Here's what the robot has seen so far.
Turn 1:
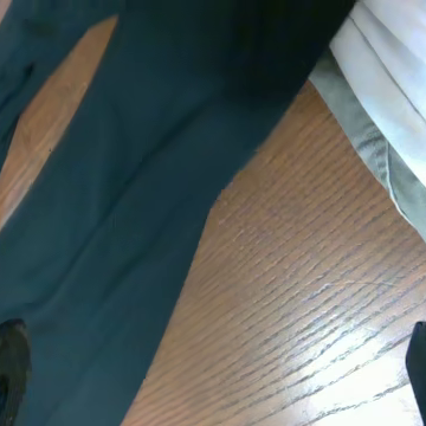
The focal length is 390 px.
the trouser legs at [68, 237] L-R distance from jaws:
10.8 centimeters to the left
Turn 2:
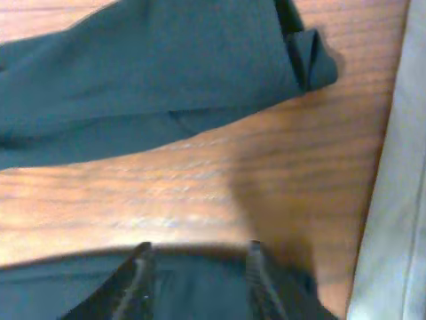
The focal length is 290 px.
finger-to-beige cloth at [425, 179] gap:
9.6 centimeters
